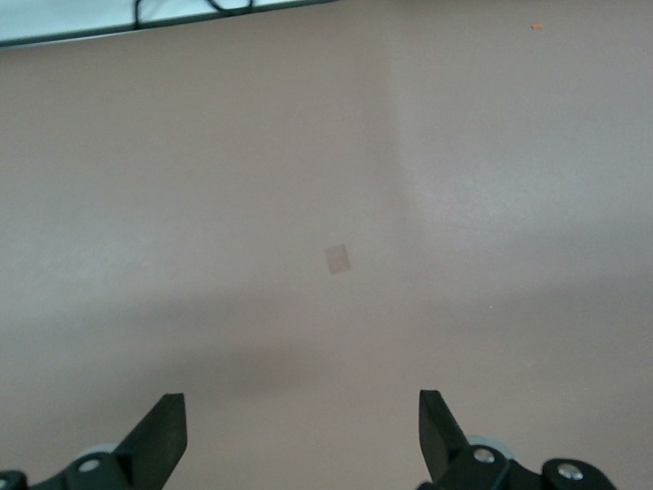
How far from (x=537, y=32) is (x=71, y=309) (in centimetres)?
58.8

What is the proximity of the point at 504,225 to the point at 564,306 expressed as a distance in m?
0.113

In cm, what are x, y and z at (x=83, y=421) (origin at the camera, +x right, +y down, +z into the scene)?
(-27.0, 18.8, 42.9)

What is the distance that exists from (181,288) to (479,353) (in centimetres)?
33.3

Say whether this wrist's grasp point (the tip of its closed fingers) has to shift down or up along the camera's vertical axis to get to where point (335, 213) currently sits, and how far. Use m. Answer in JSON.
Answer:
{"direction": "up", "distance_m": 0.100}

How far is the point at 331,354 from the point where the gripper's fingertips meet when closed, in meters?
0.272

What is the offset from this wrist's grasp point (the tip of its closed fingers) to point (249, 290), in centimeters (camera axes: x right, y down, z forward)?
(-7.6, -1.8, 26.4)

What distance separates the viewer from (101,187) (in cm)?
42.3

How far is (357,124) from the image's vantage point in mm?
425

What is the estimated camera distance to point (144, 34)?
0.418 metres

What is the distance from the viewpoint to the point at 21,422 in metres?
0.427

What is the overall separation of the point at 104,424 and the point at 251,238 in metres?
0.260

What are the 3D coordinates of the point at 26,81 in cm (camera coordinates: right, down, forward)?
(-32.3, -17.9, 41.8)

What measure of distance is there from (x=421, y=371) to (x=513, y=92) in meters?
0.320

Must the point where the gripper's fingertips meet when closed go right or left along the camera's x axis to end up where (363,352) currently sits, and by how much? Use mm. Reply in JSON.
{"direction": "right", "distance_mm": 48}

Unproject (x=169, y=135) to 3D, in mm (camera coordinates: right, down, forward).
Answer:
(-171, -122, 422)

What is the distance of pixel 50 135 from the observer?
420mm

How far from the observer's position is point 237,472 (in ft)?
1.420

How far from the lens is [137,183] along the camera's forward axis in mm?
423

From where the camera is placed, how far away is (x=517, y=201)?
1.408 ft

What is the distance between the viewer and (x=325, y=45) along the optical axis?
0.422m

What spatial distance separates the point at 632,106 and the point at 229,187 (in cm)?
44.7
